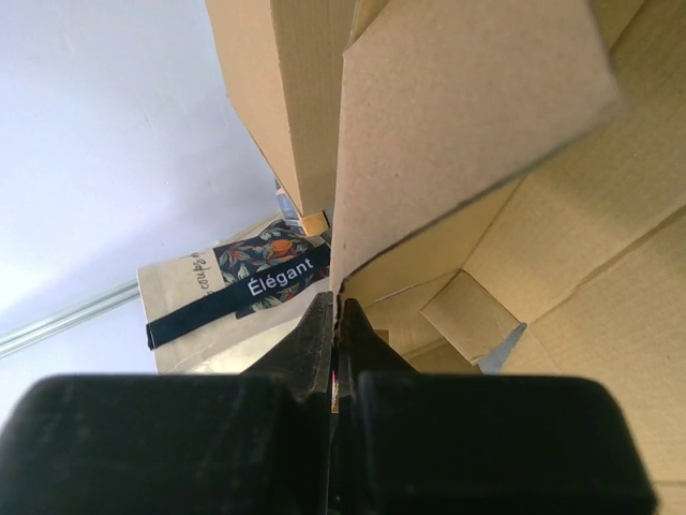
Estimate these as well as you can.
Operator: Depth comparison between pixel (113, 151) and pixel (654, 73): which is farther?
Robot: pixel (113, 151)
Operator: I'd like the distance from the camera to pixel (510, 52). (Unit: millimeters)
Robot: 95
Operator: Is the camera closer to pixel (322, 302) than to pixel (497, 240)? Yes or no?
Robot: yes
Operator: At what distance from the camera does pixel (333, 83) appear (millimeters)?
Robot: 271
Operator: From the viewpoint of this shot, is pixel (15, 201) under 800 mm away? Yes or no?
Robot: yes
